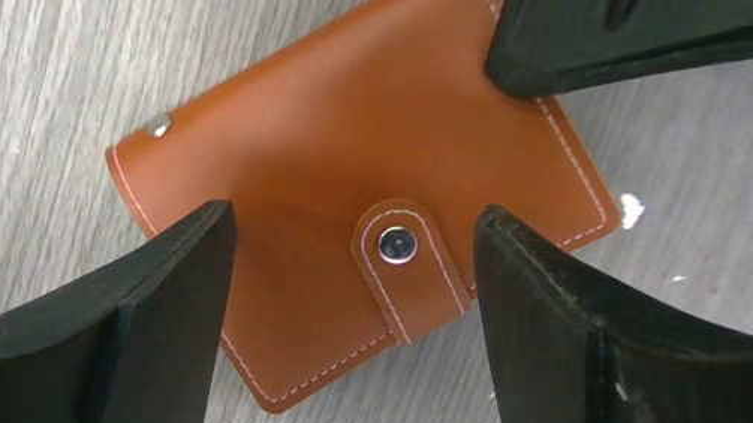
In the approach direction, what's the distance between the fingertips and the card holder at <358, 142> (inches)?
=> Approx. 0.7 inches.
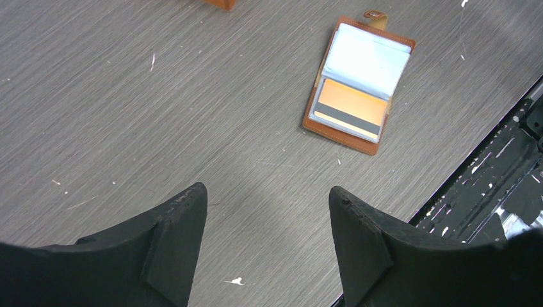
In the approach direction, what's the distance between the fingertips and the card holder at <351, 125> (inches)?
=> Approx. 6.5 inches.
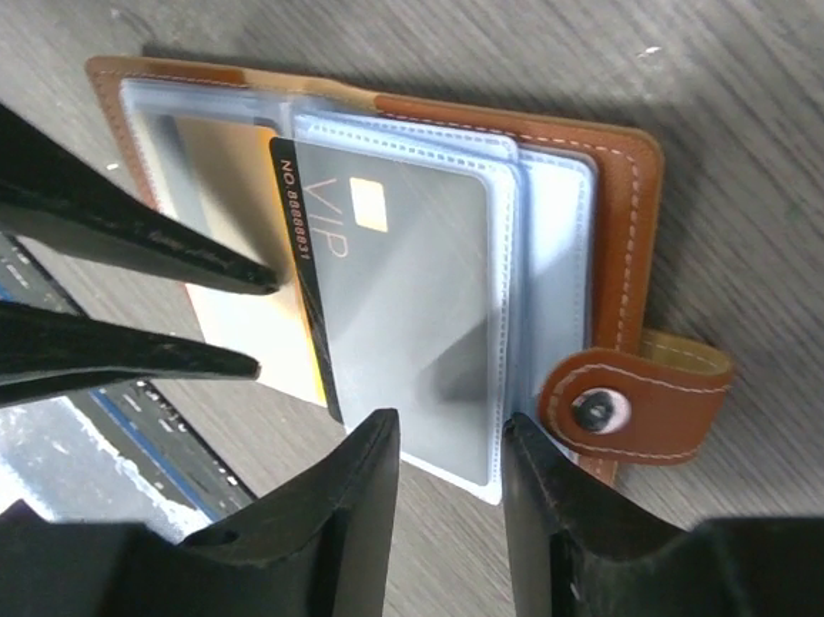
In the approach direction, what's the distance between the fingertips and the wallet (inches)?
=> Approx. 0.5 inches.
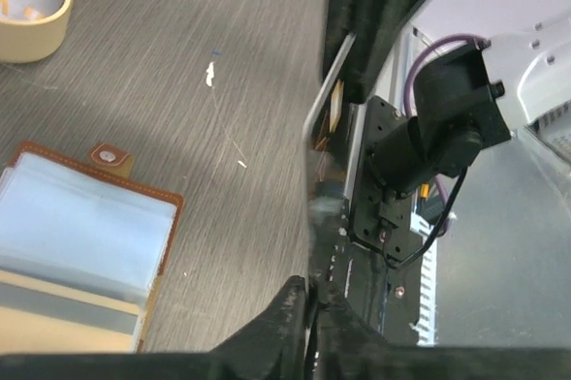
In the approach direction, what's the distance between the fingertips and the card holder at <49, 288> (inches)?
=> Approx. 1.7 inches.
